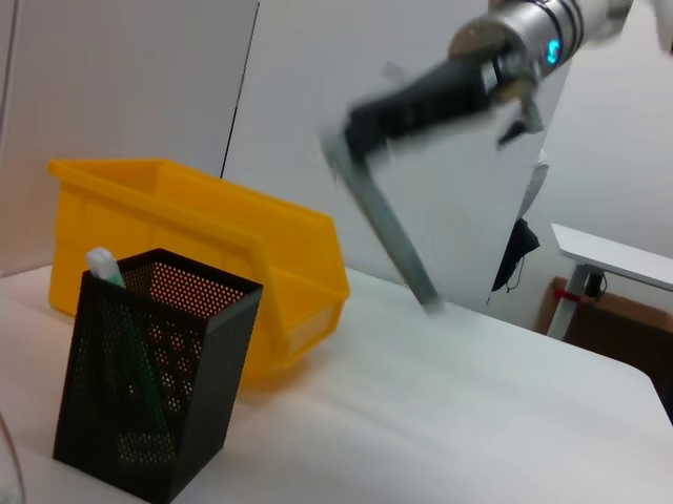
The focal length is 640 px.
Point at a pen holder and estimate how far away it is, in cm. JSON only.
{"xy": [160, 345], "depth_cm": 31.6}
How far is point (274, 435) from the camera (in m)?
0.43
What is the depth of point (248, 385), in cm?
47.9
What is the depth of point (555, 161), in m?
2.54
